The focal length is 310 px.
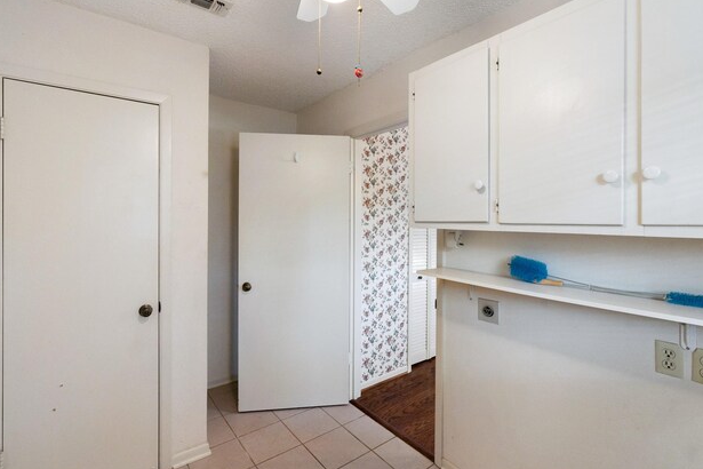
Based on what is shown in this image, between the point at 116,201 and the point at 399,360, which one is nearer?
the point at 116,201

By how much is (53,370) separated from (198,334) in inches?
25.0

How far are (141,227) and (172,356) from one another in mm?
752

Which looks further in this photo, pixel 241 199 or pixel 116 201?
pixel 241 199

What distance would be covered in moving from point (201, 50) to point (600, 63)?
6.50 ft

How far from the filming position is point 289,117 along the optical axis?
3.06 metres

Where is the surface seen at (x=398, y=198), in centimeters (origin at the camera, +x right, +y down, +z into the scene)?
(44, -34, 293)

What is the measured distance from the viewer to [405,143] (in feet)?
9.69

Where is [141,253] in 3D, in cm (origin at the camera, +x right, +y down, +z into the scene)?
(-114, 10, 168)

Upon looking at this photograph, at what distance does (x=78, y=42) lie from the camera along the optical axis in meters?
1.51

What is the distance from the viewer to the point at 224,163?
2658 mm

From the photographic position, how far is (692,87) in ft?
2.57

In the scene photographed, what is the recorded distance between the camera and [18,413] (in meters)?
1.42

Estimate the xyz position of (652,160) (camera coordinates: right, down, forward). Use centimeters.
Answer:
(83, -20, 85)

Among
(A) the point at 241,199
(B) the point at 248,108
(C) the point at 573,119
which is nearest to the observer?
(C) the point at 573,119

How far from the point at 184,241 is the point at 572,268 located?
1967 mm

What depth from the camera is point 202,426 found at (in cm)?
189

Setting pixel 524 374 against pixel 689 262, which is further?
pixel 524 374

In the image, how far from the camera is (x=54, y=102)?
1467mm

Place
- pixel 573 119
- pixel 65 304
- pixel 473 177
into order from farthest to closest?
1. pixel 65 304
2. pixel 473 177
3. pixel 573 119

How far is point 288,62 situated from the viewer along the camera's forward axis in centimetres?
205

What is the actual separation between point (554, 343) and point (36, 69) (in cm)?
263

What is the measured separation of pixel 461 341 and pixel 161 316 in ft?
5.45
